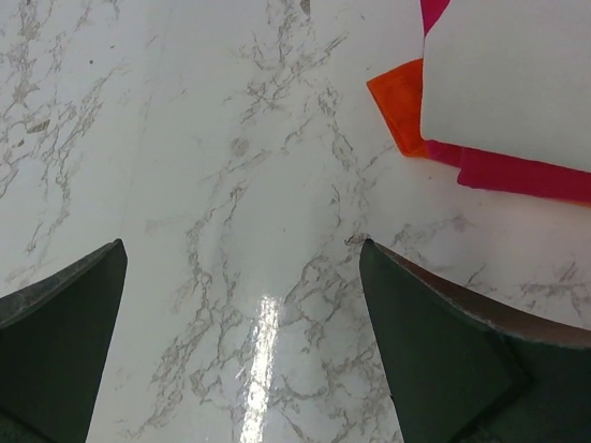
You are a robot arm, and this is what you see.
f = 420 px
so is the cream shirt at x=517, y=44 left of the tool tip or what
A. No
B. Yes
A. No
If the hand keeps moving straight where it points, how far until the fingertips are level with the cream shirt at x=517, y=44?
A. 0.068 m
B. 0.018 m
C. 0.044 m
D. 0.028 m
C. 0.044 m
